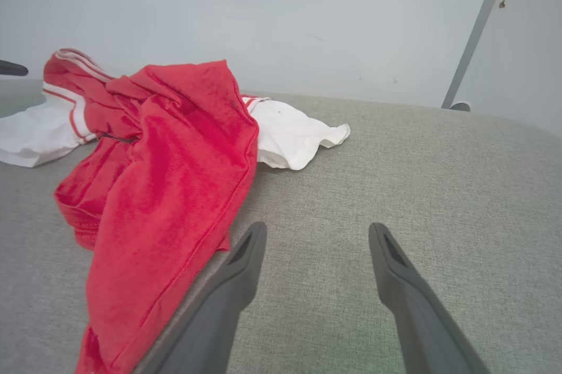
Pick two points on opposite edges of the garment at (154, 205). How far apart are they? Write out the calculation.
Actual size ≈ 12.9 cm
Edge pixels: (64, 215), (244, 197)
Apparent size = √((244 - 64)² + (215 - 197)²) = 181 px
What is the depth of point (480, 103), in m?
0.504
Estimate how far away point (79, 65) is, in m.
0.274
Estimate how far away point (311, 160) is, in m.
0.249
